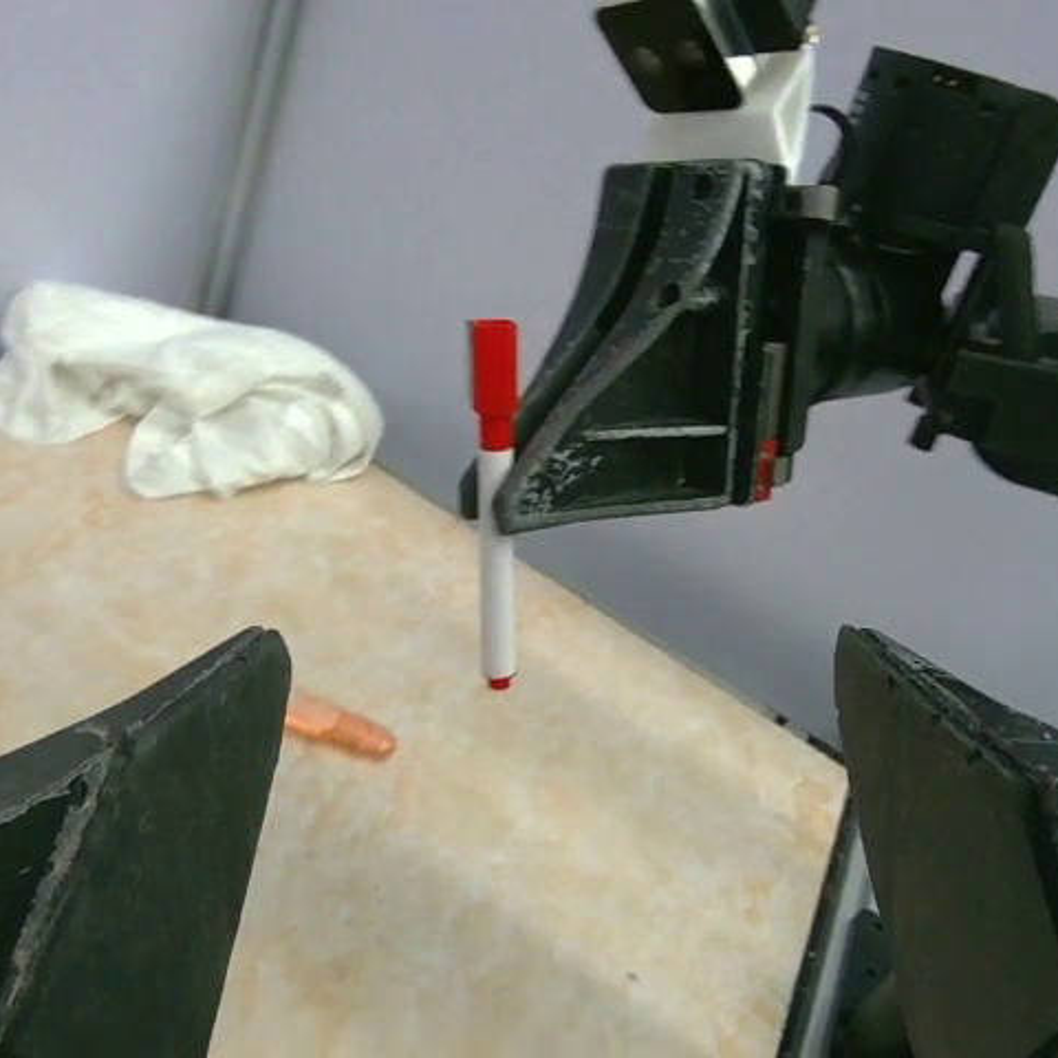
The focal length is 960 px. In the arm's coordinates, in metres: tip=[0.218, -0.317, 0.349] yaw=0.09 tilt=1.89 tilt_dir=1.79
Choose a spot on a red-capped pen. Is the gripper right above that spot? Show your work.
Red-capped pen: pixel (497, 565)
Where the gripper would land: below the picture
Offset right in the picture ≈ 0.001 m
Offset up in the picture ≈ 0.104 m
Picture right, in the arm's axes = (cos(yaw), sin(yaw)) = (cos(0.09), sin(0.09)) = (0.996, 0.090)
Picture up, in the arm's axes = (-sin(yaw), cos(yaw)) = (-0.090, 0.996)
Move = offset right × picture right + offset up × picture up = 0.001 × (0.996, 0.090) + 0.104 × (-0.090, 0.996) = (-0.008, 0.104) m
Goal = tip + move = (0.218, -0.317) + (-0.008, 0.104) = (0.210, -0.213) m
Length of the move = √((-0.008)² + 0.104²) = 0.104 m
Lined up (within 0.02 m)? 0.104 ≥ 0.02, so no
